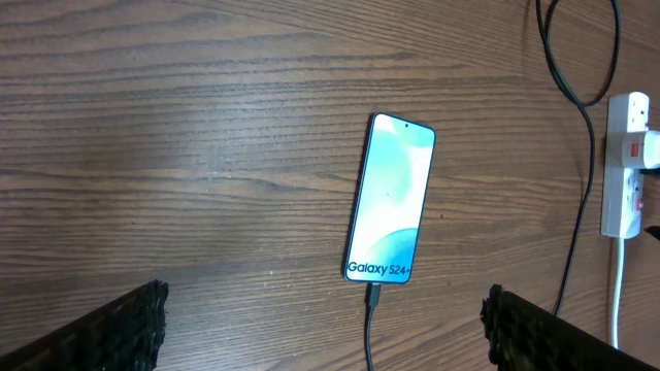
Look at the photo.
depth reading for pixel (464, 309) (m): 0.382
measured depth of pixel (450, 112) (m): 0.353
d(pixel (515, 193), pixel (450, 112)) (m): 0.140
